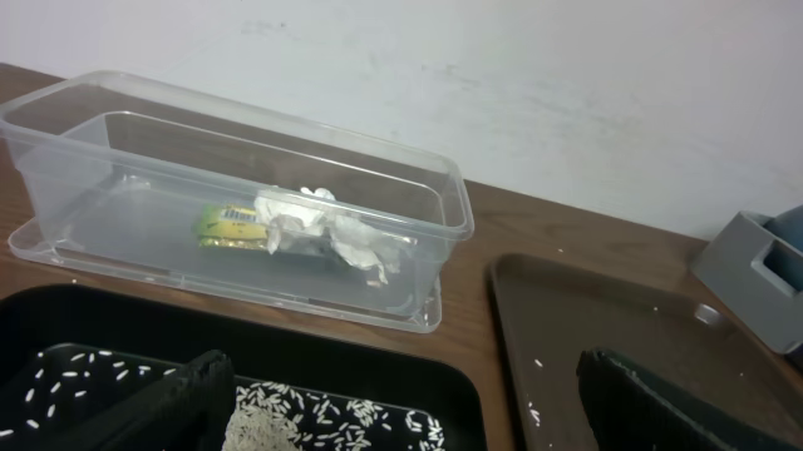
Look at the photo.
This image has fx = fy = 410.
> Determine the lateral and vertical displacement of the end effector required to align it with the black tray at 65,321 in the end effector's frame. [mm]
201 mm to the left, 84 mm down
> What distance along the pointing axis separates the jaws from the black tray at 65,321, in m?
Around 0.12 m
